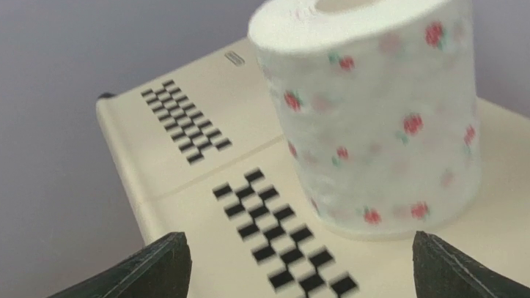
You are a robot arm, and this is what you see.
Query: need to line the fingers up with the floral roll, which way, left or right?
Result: Right.
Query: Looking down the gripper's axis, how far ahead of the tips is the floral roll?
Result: 82 millimeters.
